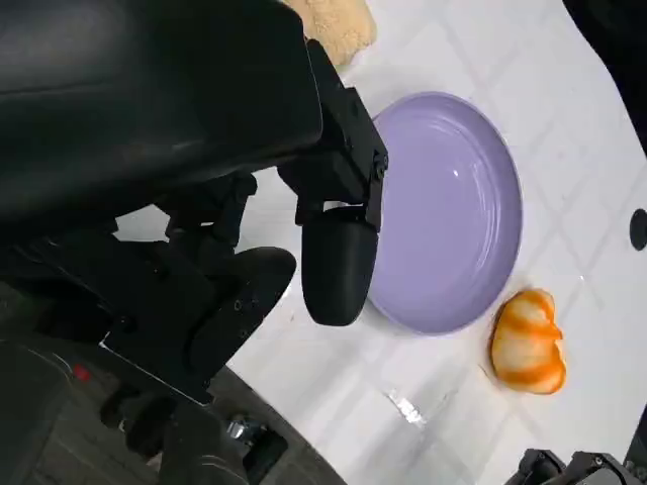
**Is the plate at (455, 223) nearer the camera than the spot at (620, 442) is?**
Yes

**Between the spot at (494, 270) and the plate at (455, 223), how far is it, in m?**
0.061

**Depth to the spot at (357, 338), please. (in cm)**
31.5

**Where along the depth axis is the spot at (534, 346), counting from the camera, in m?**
0.370

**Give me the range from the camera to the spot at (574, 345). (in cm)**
46.6

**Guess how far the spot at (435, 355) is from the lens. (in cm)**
35.7

